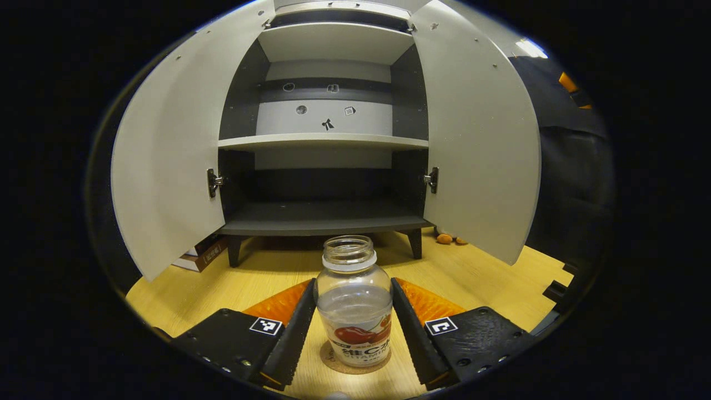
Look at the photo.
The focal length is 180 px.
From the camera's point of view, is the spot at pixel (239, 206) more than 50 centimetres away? no
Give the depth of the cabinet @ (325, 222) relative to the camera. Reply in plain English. Along the camera's viewing axis, the cabinet @ (325, 222) is 35.6 centimetres out.
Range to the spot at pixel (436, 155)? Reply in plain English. The camera sees the spot at pixel (436, 155) at a depth of 32.8 centimetres.
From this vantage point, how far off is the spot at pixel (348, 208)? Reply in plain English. As far as I can tell, the spot at pixel (348, 208) is 45.0 centimetres from the camera.
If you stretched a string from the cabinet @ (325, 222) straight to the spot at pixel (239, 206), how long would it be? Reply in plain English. distance from the cabinet @ (325, 222) to the spot at pixel (239, 206) is roughly 24.7 centimetres
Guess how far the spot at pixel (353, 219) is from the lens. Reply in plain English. The distance from the camera to the spot at pixel (353, 219) is 37.3 centimetres.
